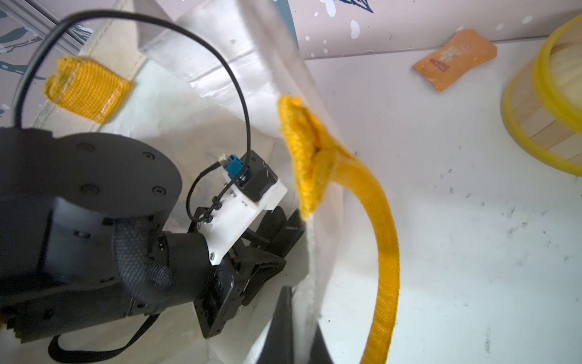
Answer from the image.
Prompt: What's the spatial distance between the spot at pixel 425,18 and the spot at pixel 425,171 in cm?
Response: Approximately 25.4 centimeters.

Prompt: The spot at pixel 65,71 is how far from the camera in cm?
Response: Close to 13.9 centimeters.

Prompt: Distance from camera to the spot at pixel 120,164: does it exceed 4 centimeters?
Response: Yep.

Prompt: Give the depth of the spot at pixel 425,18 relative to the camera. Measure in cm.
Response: Close to 34.3 centimeters.

